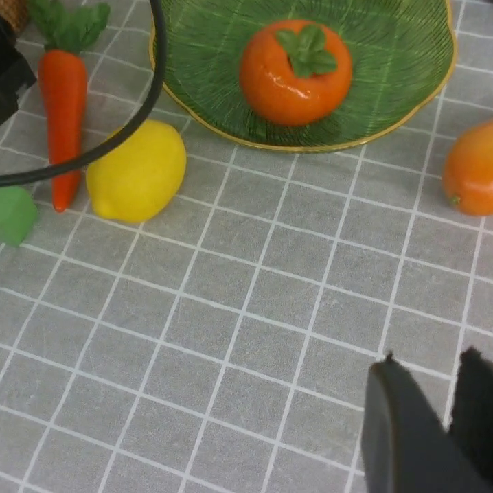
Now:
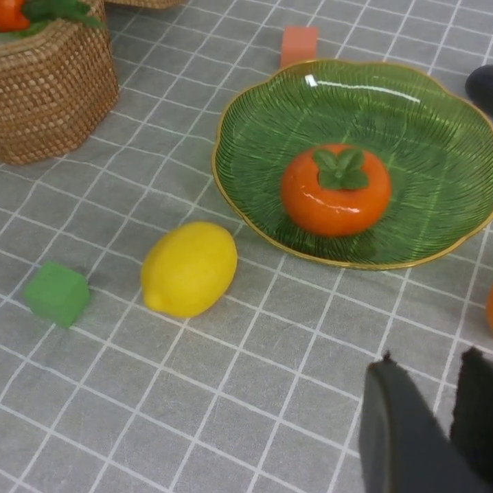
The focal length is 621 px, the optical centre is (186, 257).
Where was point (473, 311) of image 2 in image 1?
[430, 183]
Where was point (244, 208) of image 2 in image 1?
[189, 102]
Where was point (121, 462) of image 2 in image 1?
[89, 371]
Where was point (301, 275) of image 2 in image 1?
[255, 166]
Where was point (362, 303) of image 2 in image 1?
[318, 187]
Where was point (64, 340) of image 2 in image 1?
[16, 258]
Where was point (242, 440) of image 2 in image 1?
[208, 336]
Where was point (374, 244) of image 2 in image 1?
[327, 126]
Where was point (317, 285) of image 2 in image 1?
[272, 174]
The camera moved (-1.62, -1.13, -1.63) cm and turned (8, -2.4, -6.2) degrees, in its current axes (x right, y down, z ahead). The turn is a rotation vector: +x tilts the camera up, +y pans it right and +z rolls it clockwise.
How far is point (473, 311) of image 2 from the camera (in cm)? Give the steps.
In image 1: (430, 183)
Lens distortion: small
Without the rotation = (430, 183) rotated by (-8, 2.4, 6.2) degrees = (461, 298)
Parallax in y = 298 - 311 = -13 px
Pixels from centre = 298 - 257 = 41 px
Depth = (focal length · move down - pixels from centre · move ahead) / parallax = (621 · (-1.13) - 41 · (-1.63)) / (-13) = (-701.73 - (-66.83)) / (-13) = -634.9 / (-13) = 48.8 cm
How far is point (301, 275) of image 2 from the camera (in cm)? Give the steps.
In image 1: (255, 166)
Lens distortion: small
Without the rotation = (255, 166) rotated by (-8, 2.4, 6.2) degrees = (285, 262)
Parallax in x = 285 - 301 = -16 px
Pixels from centre = 285 - 186 = 99 px
Depth = (focal length · move right - pixels from centre · move ahead) / parallax = (621 · (-1.62) - 99 · (-1.63)) / (-16) = (-1006.02 - (-161.37)) / (-16) = -844.65 / (-16) = 52.8 cm
